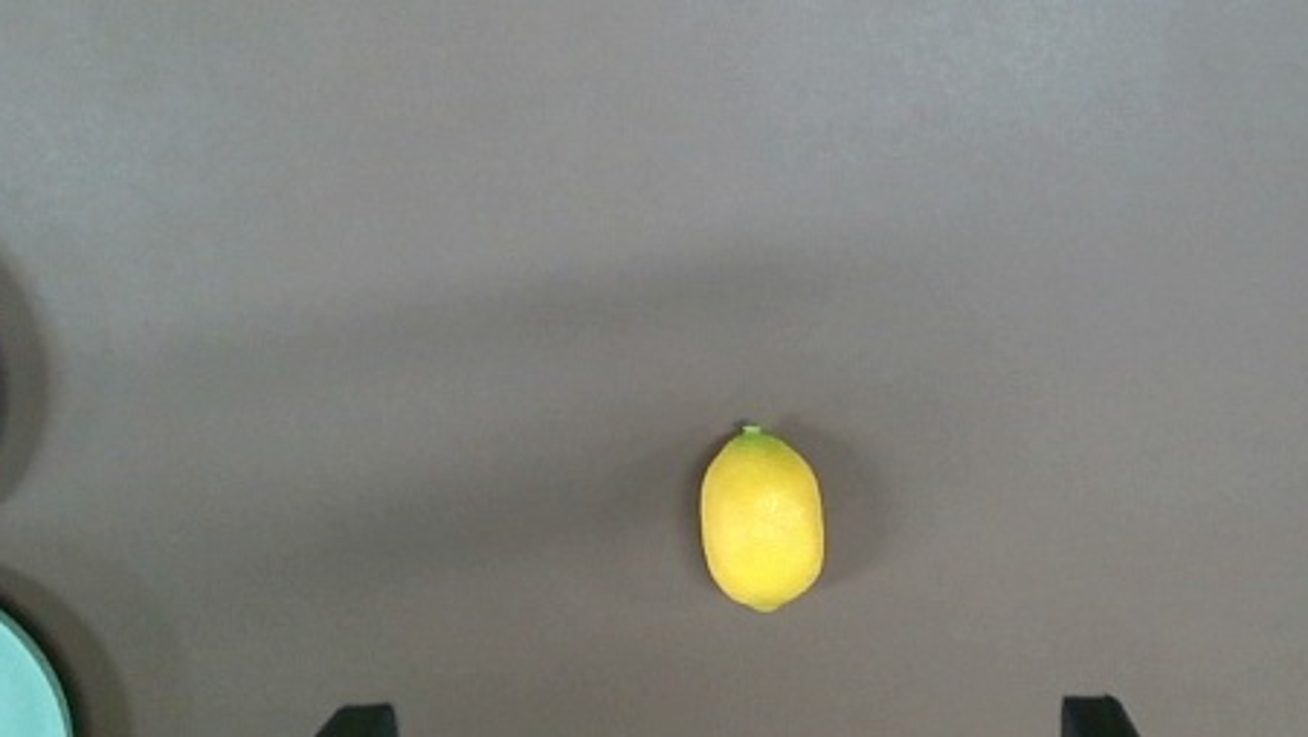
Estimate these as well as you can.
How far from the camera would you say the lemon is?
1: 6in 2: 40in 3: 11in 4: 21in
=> 4
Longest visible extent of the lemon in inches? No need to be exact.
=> 3in.
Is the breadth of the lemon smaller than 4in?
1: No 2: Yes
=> 2
